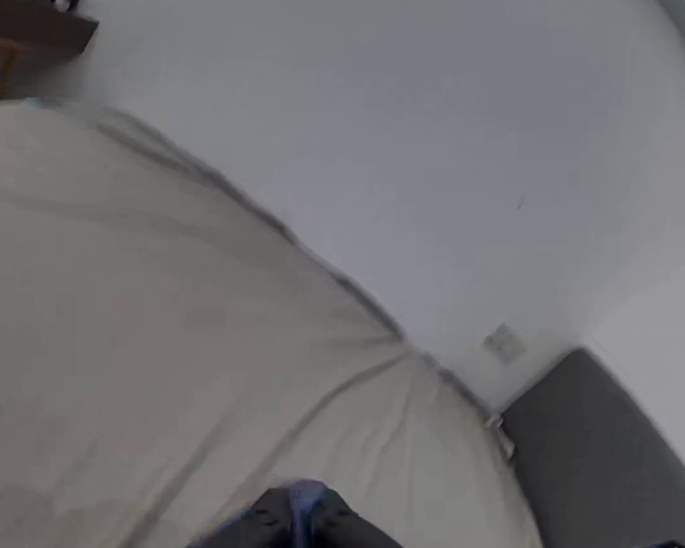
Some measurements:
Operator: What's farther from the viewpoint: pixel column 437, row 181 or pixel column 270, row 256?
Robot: Pixel column 437, row 181
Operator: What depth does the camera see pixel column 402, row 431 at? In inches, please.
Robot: About 30.2 inches
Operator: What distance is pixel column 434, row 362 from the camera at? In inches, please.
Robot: About 54.9 inches
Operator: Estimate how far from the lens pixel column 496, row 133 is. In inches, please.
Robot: About 44.5 inches
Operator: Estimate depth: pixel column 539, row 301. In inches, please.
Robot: About 51.4 inches
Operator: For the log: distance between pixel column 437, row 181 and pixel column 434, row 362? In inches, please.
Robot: About 27.1 inches
